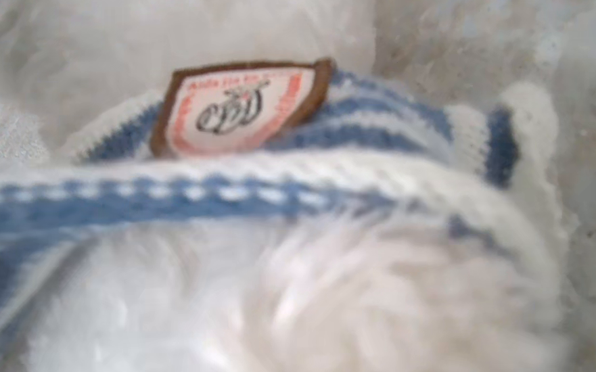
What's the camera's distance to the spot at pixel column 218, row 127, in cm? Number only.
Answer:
8.5
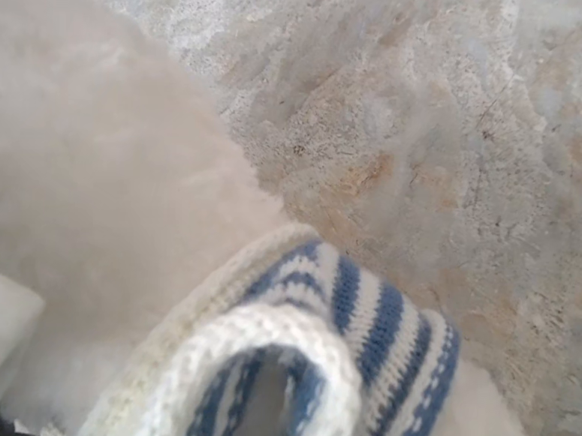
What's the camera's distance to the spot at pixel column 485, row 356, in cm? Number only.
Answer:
17.3
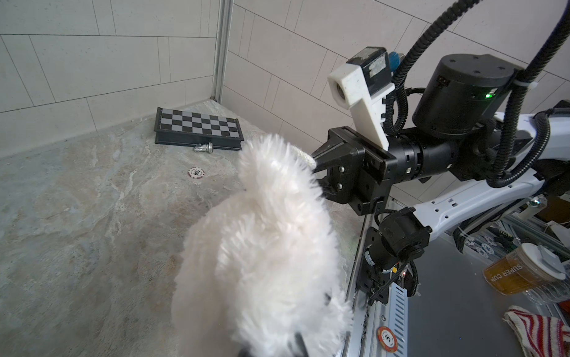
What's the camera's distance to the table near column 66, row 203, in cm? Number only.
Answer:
36.8
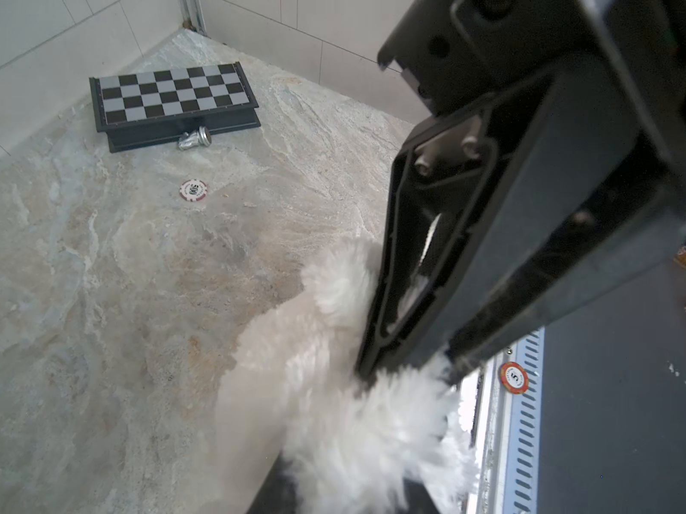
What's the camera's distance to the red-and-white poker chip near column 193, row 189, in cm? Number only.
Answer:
46.1
